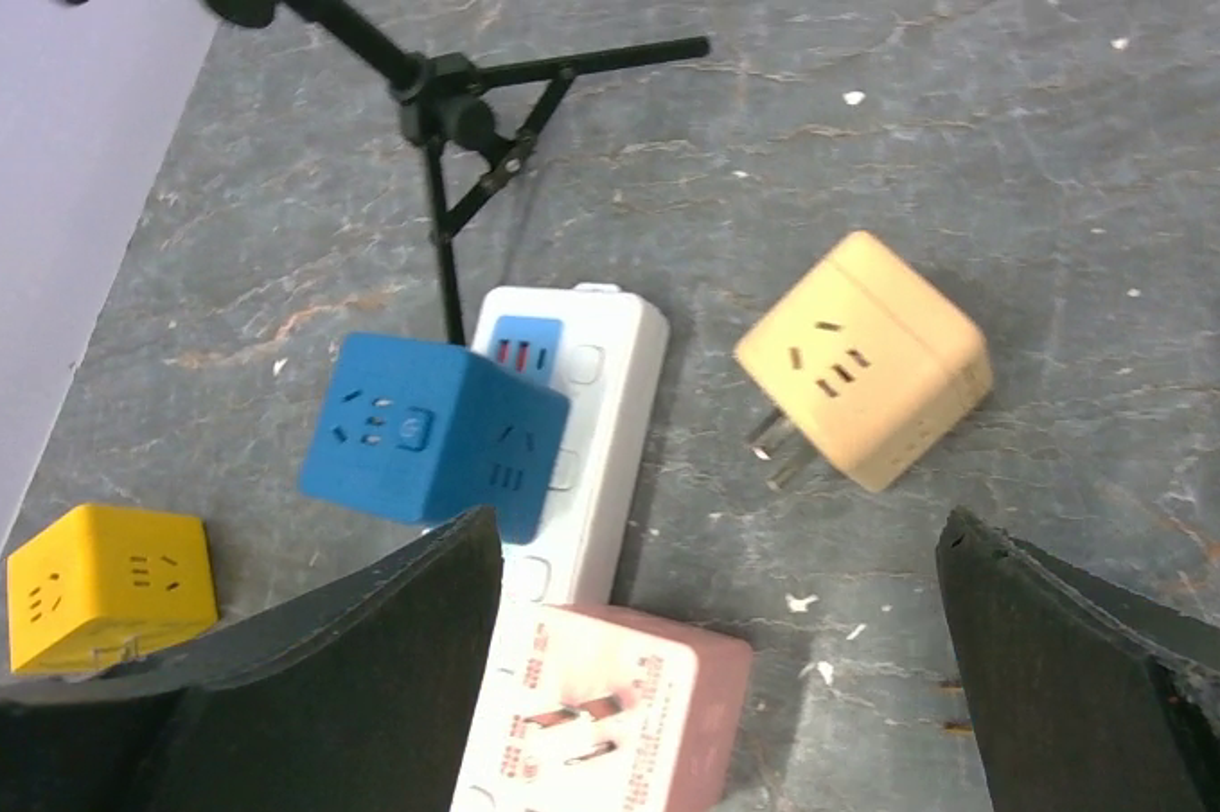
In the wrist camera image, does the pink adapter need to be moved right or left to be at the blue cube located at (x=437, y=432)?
Left
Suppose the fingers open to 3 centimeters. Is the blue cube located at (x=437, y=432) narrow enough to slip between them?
No
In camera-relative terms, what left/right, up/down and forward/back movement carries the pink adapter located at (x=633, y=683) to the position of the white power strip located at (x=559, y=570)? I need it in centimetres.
Left by 3.3 centimeters; up by 2.4 centimeters; forward by 5.2 centimeters
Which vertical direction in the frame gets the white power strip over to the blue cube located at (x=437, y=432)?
Up
